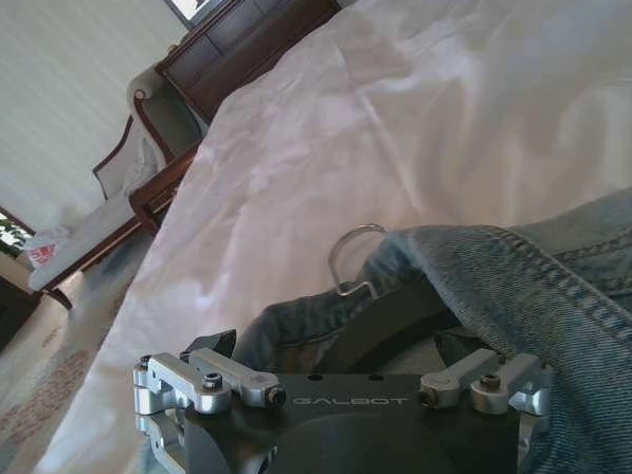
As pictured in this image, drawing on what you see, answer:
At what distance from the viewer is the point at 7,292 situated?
3.94 meters

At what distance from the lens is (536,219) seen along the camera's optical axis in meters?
0.28

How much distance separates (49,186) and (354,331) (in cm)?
395.0

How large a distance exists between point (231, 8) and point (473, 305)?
109.03 inches

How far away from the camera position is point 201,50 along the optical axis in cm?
263.2

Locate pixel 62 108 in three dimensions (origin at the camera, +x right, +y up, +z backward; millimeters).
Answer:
(-1938, 986, -3154)

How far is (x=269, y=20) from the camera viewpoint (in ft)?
8.40

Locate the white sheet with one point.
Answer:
(428, 113)

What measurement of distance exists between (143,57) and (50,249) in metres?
1.61

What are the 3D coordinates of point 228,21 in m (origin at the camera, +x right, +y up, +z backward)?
(-0.541, 1.328, -2.550)

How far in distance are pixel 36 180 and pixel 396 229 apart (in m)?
3.93

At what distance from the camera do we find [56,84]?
10.041 ft

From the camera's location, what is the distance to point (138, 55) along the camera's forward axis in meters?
3.01

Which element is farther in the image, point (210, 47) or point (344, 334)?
point (210, 47)

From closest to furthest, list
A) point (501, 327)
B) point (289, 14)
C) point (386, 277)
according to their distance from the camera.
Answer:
point (501, 327) < point (386, 277) < point (289, 14)

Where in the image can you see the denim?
(554, 271)

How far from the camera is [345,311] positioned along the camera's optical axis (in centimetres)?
30.8

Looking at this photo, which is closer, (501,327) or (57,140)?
(501,327)

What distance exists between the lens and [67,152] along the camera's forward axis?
3.33 meters
